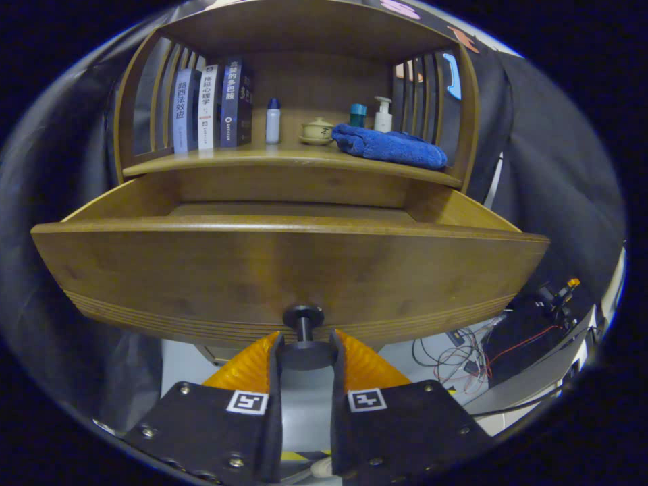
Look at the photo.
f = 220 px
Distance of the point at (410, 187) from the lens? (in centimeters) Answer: ~43.4 centimeters
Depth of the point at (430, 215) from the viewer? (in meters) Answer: ~0.377 meters
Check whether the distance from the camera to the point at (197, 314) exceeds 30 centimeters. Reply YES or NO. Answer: NO
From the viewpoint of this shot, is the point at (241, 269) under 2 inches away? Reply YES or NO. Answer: NO
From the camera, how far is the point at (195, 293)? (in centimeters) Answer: ~12.5 centimeters
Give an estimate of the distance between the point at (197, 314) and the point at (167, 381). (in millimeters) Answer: ~736 millimeters
